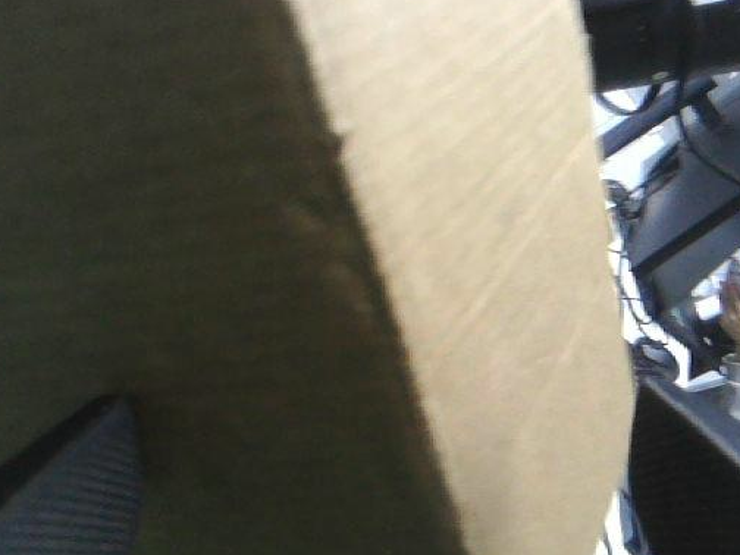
(1) How far from the camera would you say the spot at pixel (49, 394) is? Use inches.
Solution: Around 5.0 inches
(2) How far from the camera would you say the spot at pixel (181, 501) is? Use inches.
Solution: Around 5.1 inches
(3) How far from the camera would you say the spot at pixel (690, 427) is? Use inches.
Solution: Around 3.9 inches
(4) How far from the camera would you say the spot at pixel (279, 495) is? Use inches.
Solution: Around 4.9 inches
(5) How far from the camera would you say the spot at pixel (238, 232) is? Use inches.
Solution: Around 4.1 inches
(6) How far from the camera would you say the spot at pixel (43, 485) is? Use inches.
Solution: Around 3.6 inches
